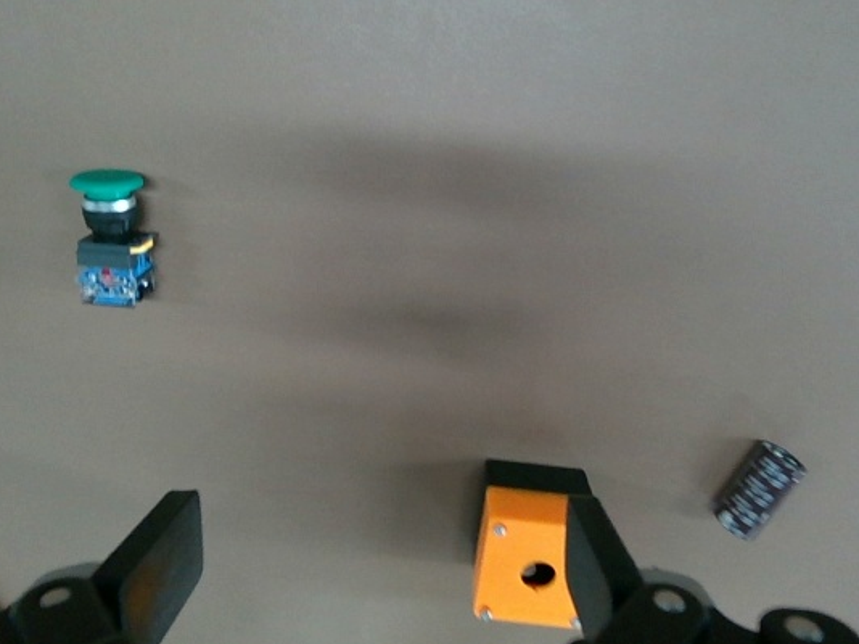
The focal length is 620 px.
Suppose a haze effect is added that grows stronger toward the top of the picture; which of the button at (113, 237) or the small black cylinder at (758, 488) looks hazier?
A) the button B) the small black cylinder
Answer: A
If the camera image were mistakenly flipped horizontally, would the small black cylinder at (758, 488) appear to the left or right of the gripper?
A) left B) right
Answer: A
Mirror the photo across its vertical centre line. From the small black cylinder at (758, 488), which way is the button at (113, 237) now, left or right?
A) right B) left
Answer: A
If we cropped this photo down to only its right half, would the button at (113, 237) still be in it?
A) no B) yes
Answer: A
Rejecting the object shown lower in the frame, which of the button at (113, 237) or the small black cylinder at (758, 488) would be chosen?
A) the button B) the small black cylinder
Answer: A
